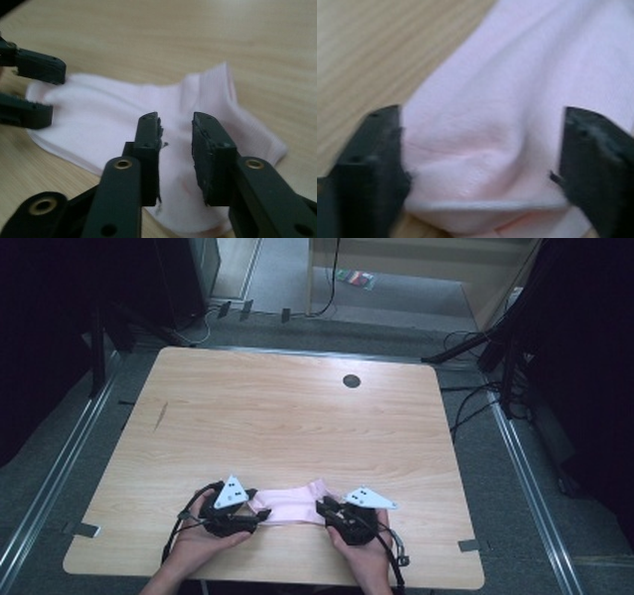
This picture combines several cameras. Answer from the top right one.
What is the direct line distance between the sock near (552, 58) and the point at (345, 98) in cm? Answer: 8.0 centimeters
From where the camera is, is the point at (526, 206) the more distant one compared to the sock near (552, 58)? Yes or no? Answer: no
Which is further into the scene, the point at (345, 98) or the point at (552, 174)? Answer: the point at (345, 98)
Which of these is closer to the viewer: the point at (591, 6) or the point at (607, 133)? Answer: the point at (607, 133)
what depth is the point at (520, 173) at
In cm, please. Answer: 9.8 centimeters
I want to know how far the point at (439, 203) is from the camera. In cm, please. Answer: 8.6 centimeters
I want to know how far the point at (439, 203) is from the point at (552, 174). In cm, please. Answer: 3.4 centimeters
